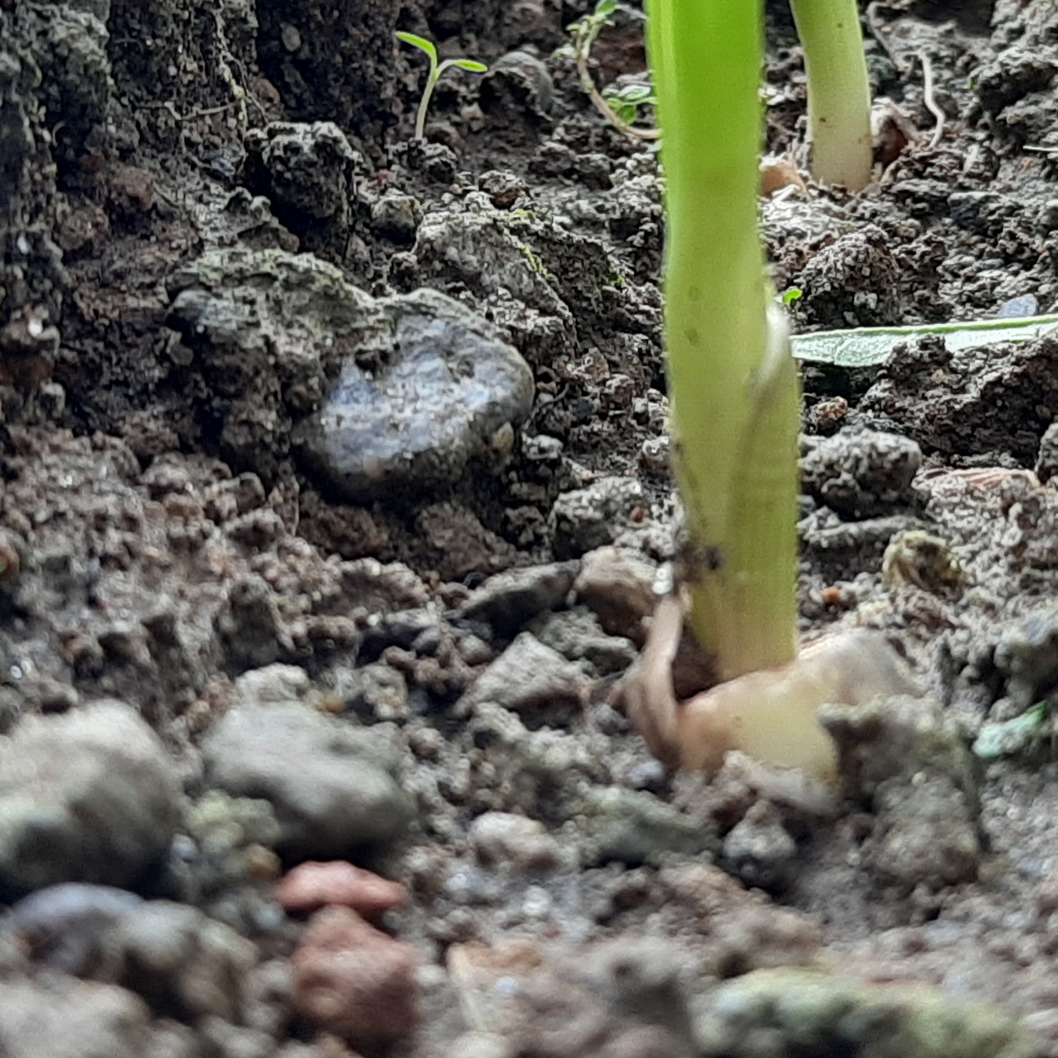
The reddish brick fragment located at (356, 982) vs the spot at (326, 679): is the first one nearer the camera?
yep
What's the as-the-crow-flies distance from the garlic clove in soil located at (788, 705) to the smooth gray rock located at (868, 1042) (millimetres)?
approximately 42 millimetres
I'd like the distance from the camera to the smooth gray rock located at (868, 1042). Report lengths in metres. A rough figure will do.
approximately 0.22 metres
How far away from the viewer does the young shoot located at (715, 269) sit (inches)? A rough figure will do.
approximately 10 inches
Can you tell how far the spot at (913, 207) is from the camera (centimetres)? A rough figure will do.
approximately 37 centimetres
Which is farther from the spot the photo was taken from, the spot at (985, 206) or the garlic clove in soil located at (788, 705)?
the spot at (985, 206)
